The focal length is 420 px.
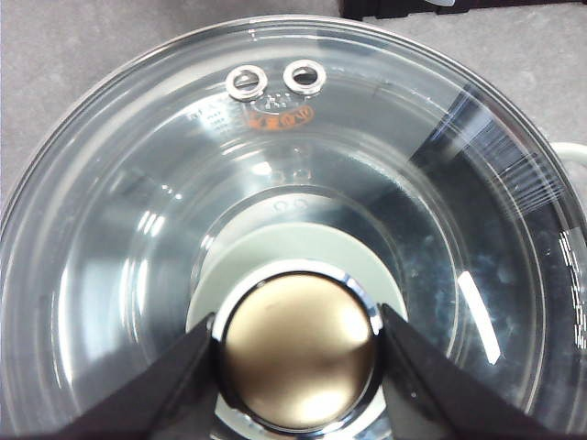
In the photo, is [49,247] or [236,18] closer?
[49,247]

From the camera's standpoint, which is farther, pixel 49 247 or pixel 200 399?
pixel 49 247

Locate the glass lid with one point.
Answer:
(274, 201)

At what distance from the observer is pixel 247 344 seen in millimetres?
108

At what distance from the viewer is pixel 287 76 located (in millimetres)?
183

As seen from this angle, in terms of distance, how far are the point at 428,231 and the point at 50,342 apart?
20.2 cm

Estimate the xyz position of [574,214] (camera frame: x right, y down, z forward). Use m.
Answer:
(0.108, -0.002, 0.168)

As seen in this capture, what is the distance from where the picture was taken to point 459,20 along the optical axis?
32.0cm

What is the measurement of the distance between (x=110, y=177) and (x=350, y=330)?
13.7cm

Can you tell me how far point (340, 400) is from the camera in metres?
0.107

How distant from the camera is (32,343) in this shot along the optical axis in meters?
0.170

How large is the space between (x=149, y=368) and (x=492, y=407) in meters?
0.069

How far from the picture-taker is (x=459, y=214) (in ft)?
0.731

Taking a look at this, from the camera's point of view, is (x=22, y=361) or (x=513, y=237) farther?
(x=513, y=237)

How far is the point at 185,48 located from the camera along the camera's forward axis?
6.96 inches

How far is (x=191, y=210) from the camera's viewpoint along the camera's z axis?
0.243 meters

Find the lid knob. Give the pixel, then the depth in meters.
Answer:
(299, 352), 0.108 meters

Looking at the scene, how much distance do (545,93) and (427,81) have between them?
7.24 inches

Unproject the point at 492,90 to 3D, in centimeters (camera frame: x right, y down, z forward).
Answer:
(7.9, -5.5, 17.9)
